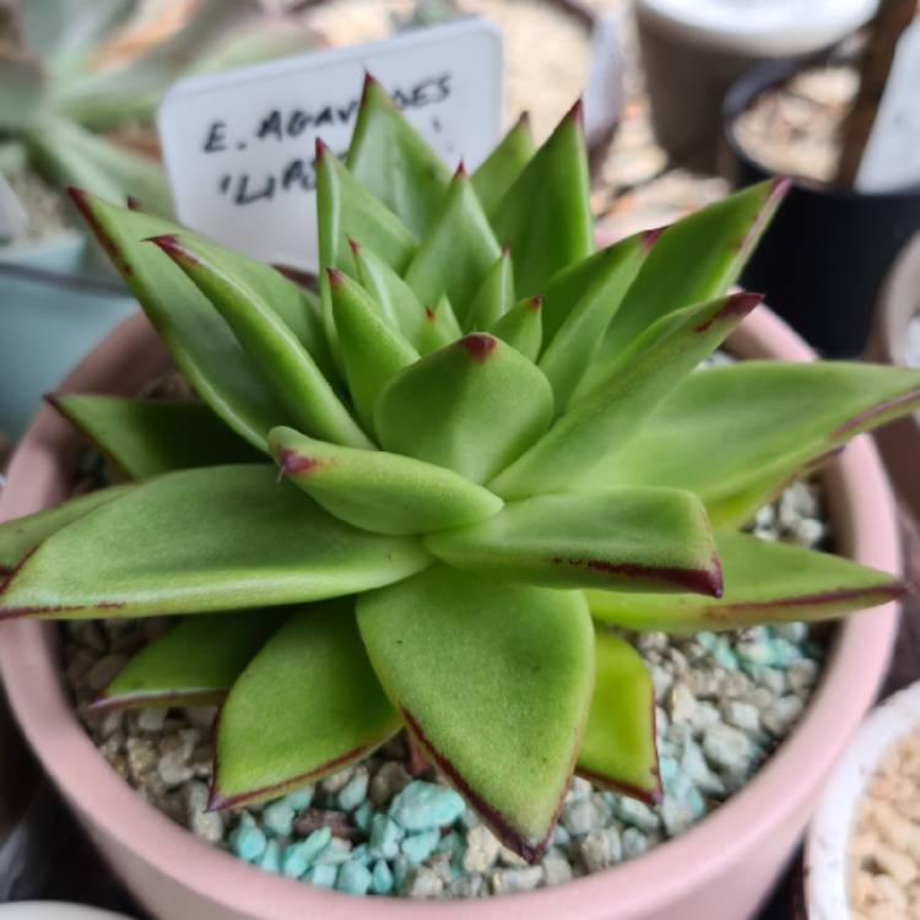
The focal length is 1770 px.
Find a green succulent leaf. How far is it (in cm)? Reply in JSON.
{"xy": [756, 590], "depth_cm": 23.8}
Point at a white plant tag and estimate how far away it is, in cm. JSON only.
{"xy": [307, 103], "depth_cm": 29.3}
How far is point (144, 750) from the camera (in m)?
0.248
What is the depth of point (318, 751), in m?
0.229
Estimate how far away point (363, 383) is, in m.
0.240
